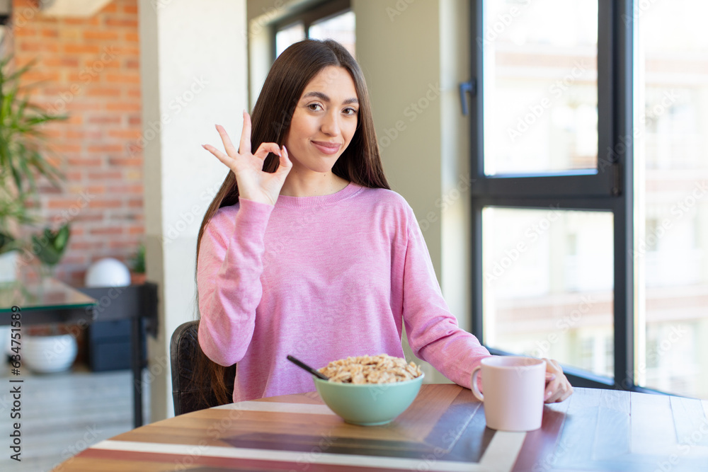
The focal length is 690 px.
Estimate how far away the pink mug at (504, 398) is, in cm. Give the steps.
Opposite edges: (510, 356), (510, 431)
True size across the view: about 10.7 cm
Size in pixels = 431 - 356 = 75 px
Depth = focal length * true size / size in pixels = 690 * 10.7 / 75 = 98.4 cm
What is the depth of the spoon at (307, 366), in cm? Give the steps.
Opposite edges: (286, 356), (328, 380)
True size across the view: about 7.2 cm
Size in pixels = sqrt((328 - 286)^2 + (380 - 356)^2) = 48 px
Depth = focal length * true size / size in pixels = 690 * 7.2 / 48 = 103.5 cm
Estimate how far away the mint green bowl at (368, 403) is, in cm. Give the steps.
Opposite edges: (314, 382), (422, 382)
True size across the view: about 15.5 cm
Size in pixels = 422 - 314 = 108 px
Depth = focal length * true size / size in pixels = 690 * 15.5 / 108 = 99.0 cm
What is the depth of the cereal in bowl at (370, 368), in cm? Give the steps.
Opposite edges: (322, 373), (419, 366)
True size across the view: about 14.5 cm
Size in pixels = sqrt((419 - 322)^2 + (373 - 366)^2) = 97 px
Depth = focal length * true size / size in pixels = 690 * 14.5 / 97 = 103.1 cm
